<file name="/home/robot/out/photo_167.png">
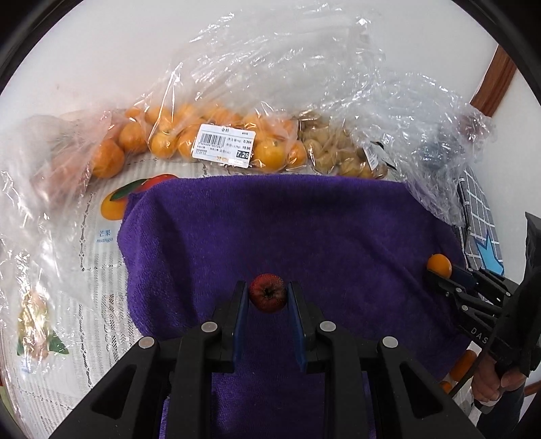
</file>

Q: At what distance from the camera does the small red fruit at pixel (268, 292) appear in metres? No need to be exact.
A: 0.12
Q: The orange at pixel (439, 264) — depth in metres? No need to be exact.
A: 0.16
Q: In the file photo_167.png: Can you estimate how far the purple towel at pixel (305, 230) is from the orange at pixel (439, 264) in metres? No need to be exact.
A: 0.15
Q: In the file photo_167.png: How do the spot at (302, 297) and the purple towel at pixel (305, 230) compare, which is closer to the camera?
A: spot at (302, 297)
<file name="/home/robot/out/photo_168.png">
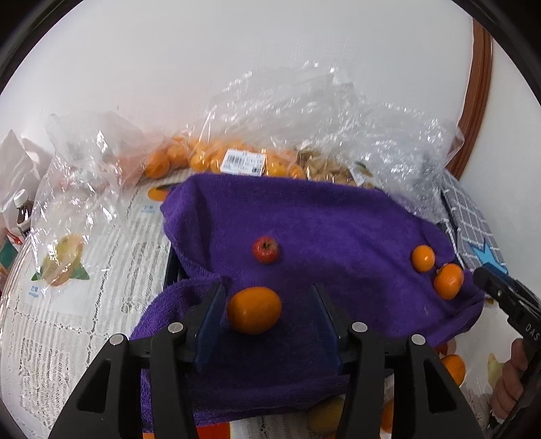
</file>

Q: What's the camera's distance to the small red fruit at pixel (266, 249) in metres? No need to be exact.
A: 0.17
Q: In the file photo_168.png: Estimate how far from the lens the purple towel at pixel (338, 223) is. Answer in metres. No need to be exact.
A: 0.24
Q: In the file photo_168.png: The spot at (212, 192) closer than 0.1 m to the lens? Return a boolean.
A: false
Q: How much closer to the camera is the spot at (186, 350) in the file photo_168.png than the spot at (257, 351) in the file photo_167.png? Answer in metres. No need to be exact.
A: 0.06
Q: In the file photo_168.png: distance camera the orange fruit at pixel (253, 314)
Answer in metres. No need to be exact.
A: 0.12
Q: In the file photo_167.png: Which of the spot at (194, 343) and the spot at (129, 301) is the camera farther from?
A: spot at (129, 301)
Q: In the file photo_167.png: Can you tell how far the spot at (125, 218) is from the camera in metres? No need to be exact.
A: 0.14
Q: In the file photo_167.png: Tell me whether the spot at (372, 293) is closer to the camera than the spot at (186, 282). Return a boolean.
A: false
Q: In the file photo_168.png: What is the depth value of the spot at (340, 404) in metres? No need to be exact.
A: 0.09
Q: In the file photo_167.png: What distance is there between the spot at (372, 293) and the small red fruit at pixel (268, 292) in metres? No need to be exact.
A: 0.10
